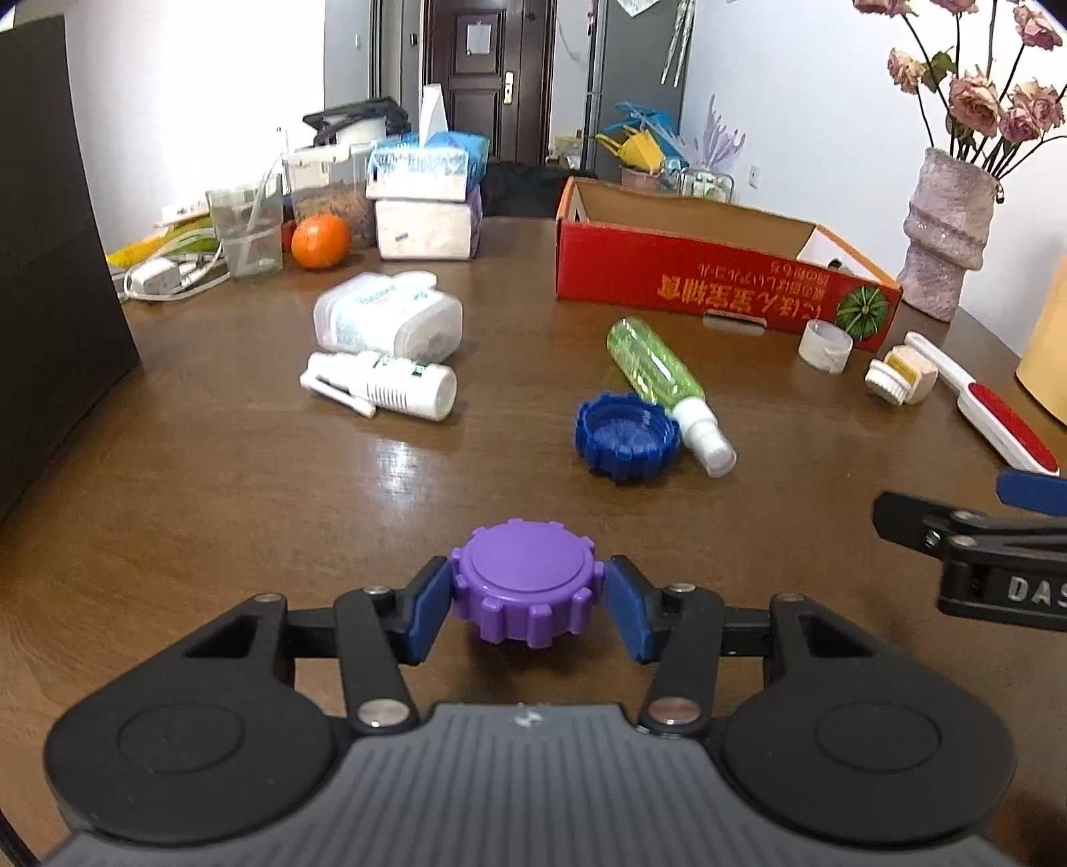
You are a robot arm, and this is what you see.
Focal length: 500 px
Q: Horizontally speaking, is the blue ridged cap at pixel (627, 434) between the small brush block at pixel (901, 375) and the right edge of the image?
A: no
Q: Sweeping the white jar away from the small brush block at pixel (901, 375) means moving it which way in the image, right or left?
A: left
Q: If a caption for this image read 'the blue ridged cap at pixel (627, 434) is on the left, the white jar is on the right', would the caption contain an error?
A: yes
Q: If they were exactly equal in size, which would fill less of the frame: the purple ridged cap at pixel (527, 581) or the small brush block at pixel (901, 375)?
A: the small brush block
Q: With image rows numbered from the top starting at zero, is the row number of the purple ridged cap at pixel (527, 581) smaller than that of the small brush block at pixel (901, 375)?
A: no
Q: If the white jar and the purple ridged cap at pixel (527, 581) were towed in a line straight toward the camera, would the white jar be in front?
A: no
